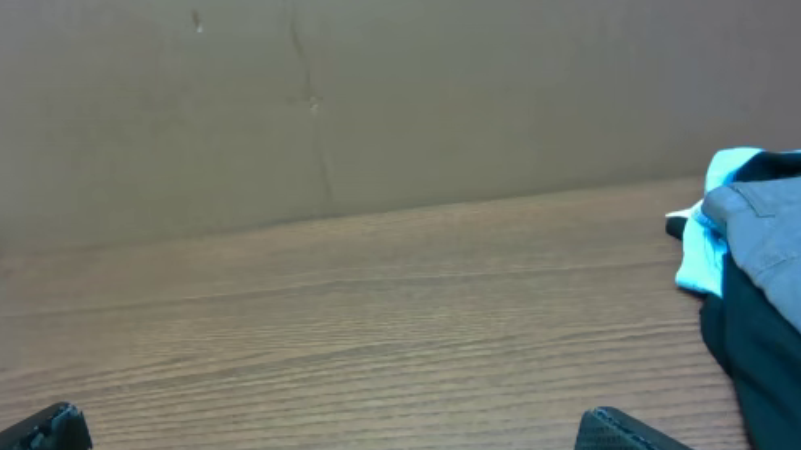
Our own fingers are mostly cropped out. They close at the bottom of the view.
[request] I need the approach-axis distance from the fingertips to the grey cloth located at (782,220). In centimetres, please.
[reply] ~27.5 cm
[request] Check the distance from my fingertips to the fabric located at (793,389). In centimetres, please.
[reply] ~29.9 cm
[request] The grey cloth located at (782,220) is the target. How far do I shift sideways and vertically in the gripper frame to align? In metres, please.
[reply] Right by 0.321 m and down by 0.068 m
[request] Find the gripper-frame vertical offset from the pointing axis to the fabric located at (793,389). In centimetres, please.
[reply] Down by 11.0 cm
